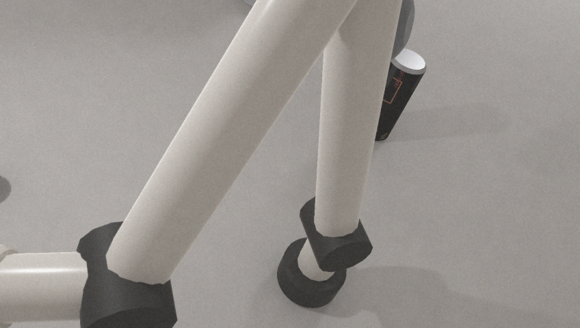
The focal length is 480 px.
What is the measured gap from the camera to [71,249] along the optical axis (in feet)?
1.59

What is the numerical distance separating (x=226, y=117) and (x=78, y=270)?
0.13 m

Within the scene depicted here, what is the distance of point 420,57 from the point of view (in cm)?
64.4

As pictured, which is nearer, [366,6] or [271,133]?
[366,6]

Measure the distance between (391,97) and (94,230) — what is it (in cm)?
46.0

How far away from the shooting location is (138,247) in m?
0.26

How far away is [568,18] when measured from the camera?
123.4 cm

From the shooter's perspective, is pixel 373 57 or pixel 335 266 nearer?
pixel 373 57

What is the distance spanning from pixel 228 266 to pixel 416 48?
2.019 feet

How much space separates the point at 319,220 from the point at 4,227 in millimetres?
315

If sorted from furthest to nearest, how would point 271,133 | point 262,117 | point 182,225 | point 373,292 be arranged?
1. point 271,133
2. point 373,292
3. point 182,225
4. point 262,117

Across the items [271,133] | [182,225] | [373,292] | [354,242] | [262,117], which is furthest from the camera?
[271,133]

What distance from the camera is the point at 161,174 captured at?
0.26 metres

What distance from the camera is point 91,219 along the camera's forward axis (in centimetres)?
51.2

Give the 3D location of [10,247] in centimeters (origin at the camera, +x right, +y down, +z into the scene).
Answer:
(-17.2, 5.2, 29.8)

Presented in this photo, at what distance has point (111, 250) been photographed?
0.28 meters

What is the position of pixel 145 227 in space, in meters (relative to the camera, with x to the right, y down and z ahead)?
(-0.078, 0.034, 0.261)

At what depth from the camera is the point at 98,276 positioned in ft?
0.90

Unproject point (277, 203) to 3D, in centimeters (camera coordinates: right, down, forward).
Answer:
(-1.5, 4.8, 59.1)

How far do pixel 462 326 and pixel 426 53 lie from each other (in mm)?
557

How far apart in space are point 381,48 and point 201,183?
123 mm

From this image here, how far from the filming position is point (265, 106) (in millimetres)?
237
